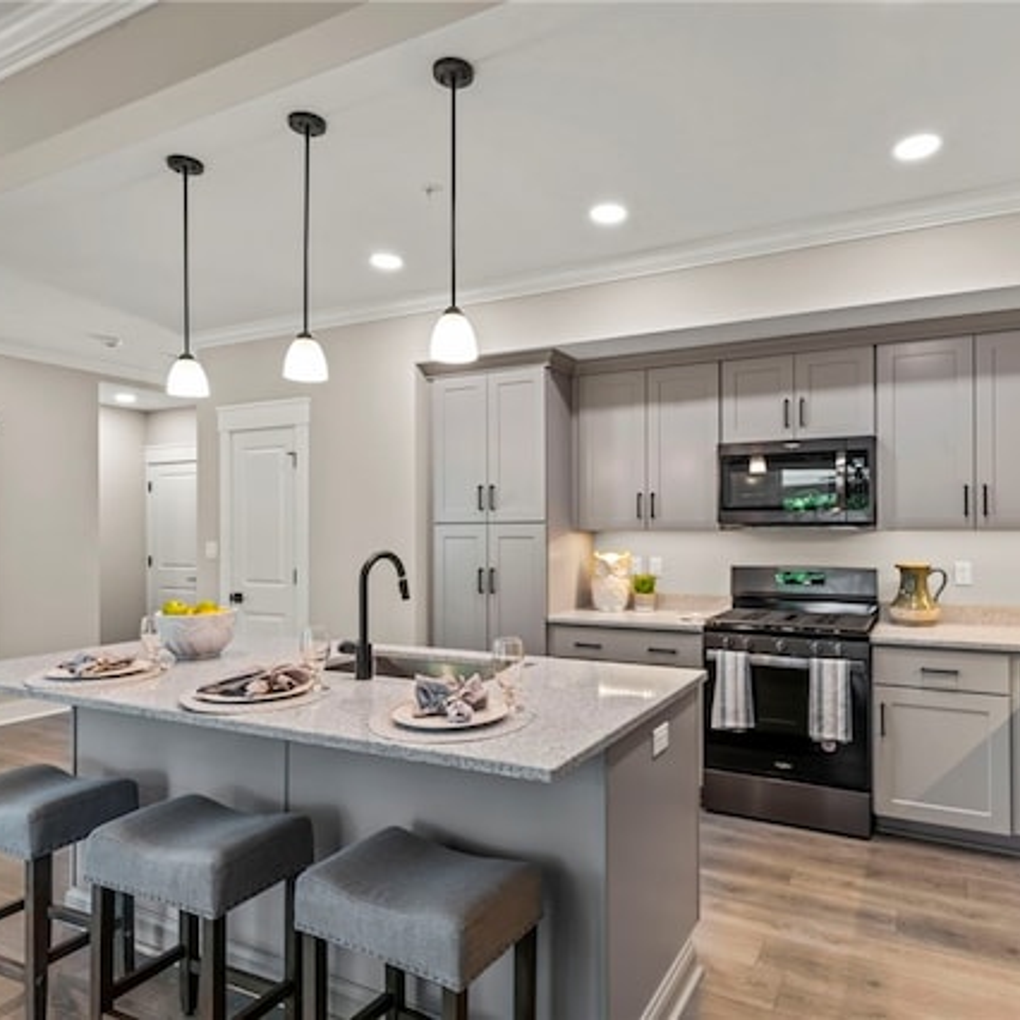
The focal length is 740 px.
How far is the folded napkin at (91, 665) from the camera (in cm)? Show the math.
Endpoints: (55, 666), (135, 664)
Real span ≈ 26.1 cm
Span in the image = √((135 − 55)² + (666 − 664)²) = 80 px
Distance from the camera = focal length × real span / span in the image = 740 × 26.1 / 80 = 241.4 cm
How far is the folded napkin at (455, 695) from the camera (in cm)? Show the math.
Endpoints: (414, 697), (487, 697)
Real span ≈ 18.6 cm
Span in the image = 487 − 414 = 73 px
Distance from the camera = focal length × real span / span in the image = 740 × 18.6 / 73 = 188.5 cm
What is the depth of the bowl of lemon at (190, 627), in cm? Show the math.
Endpoints: (154, 629), (235, 629)
Real span ≈ 28.7 cm
Span in the image = 235 − 154 = 81 px
Distance from the camera = focal length × real span / span in the image = 740 × 28.7 / 81 = 262.2 cm
